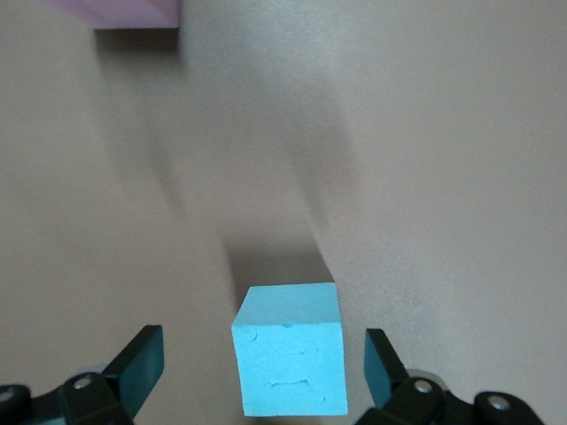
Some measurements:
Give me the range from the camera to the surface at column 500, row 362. 24.2 cm
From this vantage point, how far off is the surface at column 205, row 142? 23.1 cm
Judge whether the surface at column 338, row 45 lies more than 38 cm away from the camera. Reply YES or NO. NO
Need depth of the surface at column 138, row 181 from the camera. 24.1 cm
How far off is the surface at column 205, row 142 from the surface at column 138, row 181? 5.6 cm
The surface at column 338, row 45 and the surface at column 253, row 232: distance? 13.3 cm
